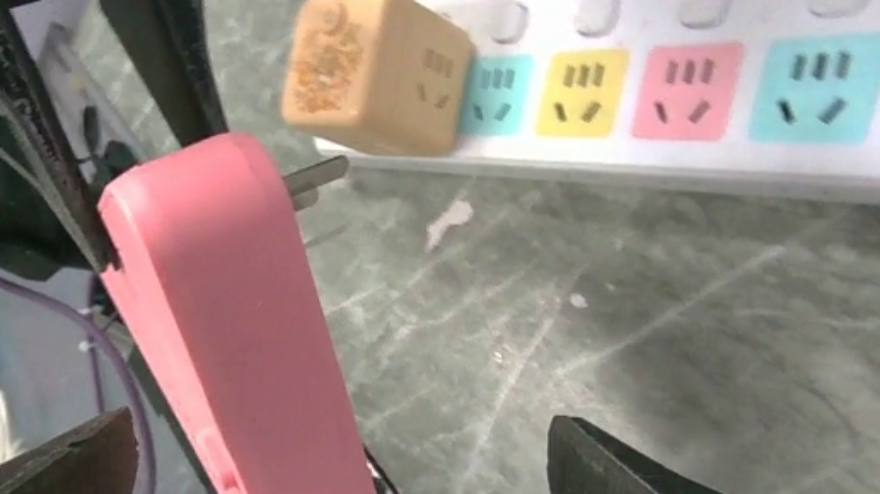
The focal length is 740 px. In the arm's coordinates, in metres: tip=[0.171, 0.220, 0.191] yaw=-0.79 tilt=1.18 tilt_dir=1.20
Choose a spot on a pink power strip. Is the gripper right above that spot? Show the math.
Pink power strip: at (215, 290)
Where the gripper would land: (694, 434)
Gap right in the picture: about -0.009 m
Gap up in the picture: about 0.026 m
Picture right, in the arm's axes = (cos(yaw), sin(yaw)) = (cos(-0.79), sin(-0.79)) = (0.704, -0.710)
Picture up, in the arm's axes = (-sin(yaw), cos(yaw)) = (0.710, 0.704)
Move = gap right * picture right + gap up * picture up = -0.009 * (0.704, -0.710) + 0.026 * (0.710, 0.704) = (0.012, 0.025) m
Goal = tip + move = (0.171, 0.220) + (0.012, 0.025) = (0.183, 0.245) m
Length of the move = sqrt(0.012^2 + 0.025^2) = 0.028 m
Lined up (within 0.02 m)? 0.028 >= 0.02, so no
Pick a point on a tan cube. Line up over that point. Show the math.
Tan cube: at (381, 58)
Where the gripper would land: (694, 434)
Gap right in the picture: about -0.079 m
Gap up in the picture: about 0.146 m
Picture right, in the arm's axes = (cos(yaw), sin(yaw)) = (cos(-0.79), sin(-0.79)) = (0.704, -0.710)
Picture up, in the arm's axes = (-sin(yaw), cos(yaw)) = (0.710, 0.704)
Move = gap right * picture right + gap up * picture up = -0.079 * (0.704, -0.710) + 0.146 * (0.710, 0.704) = (0.048, 0.159) m
Goal = tip + move = (0.171, 0.220) + (0.048, 0.159) = (0.219, 0.379) m
Length of the move = sqrt(0.048^2 + 0.159^2) = 0.166 m
Already lined up (within 0.02 m)? 0.166 >= 0.02, so no
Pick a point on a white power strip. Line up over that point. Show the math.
White power strip: at (848, 68)
Where the gripper would land: (694, 434)
Gap right in the picture: about 0.066 m
Gap up in the picture: about 0.111 m
Picture right, in the arm's axes = (cos(yaw), sin(yaw)) = (cos(-0.79), sin(-0.79)) = (0.704, -0.710)
Picture up, in the arm's axes = (-sin(yaw), cos(yaw)) = (0.710, 0.704)
Move = gap right * picture right + gap up * picture up = 0.066 * (0.704, -0.710) + 0.111 * (0.710, 0.704) = (0.125, 0.031) m
Goal = tip + move = (0.171, 0.220) + (0.125, 0.031) = (0.296, 0.251) m
Length of the move = sqrt(0.125^2 + 0.031^2) = 0.129 m
Already lined up (within 0.02 m)? 0.129 >= 0.02, so no
